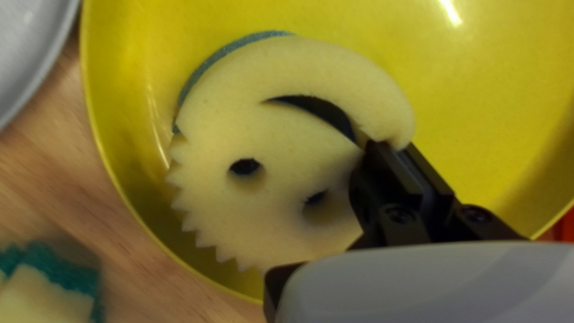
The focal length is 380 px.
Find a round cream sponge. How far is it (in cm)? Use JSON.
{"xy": [278, 127], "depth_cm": 14.0}
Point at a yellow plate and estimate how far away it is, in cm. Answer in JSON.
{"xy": [136, 177], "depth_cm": 16.9}
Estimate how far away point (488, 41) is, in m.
0.176
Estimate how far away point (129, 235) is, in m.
0.197
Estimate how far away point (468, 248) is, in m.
0.079
